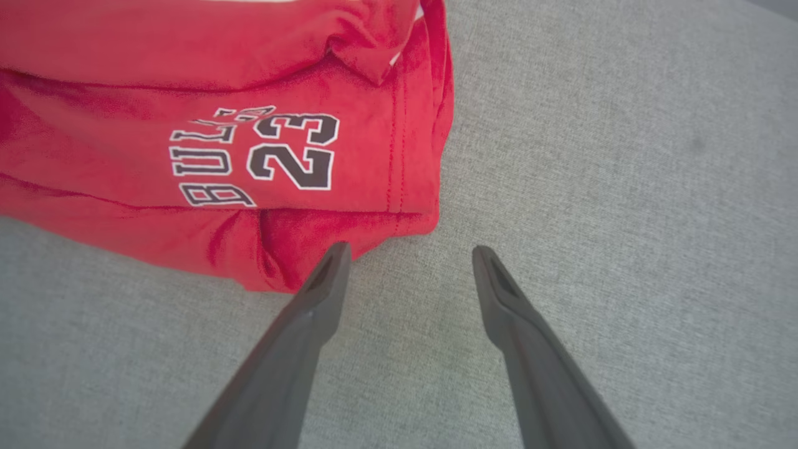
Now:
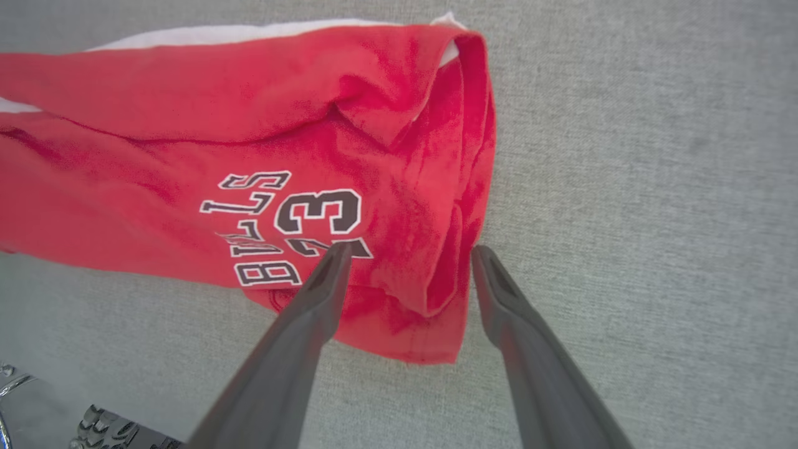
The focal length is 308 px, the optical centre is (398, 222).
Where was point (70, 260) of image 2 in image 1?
out of view
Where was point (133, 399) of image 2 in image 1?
out of view
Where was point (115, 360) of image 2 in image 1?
out of view
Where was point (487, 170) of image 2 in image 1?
moved
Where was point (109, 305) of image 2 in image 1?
out of view
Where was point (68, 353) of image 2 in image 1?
out of view
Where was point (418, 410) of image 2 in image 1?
out of view
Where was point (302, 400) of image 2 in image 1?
on the gripper
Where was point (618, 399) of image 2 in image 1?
out of view
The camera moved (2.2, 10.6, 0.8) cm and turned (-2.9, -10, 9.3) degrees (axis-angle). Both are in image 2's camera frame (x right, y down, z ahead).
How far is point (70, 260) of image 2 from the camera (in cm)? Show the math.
In image 1: out of view, so can't triangulate
Depth ≈ 15.7 cm
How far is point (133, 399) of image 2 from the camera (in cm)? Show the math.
In image 1: out of view, so can't triangulate
Depth ≈ 18.0 cm
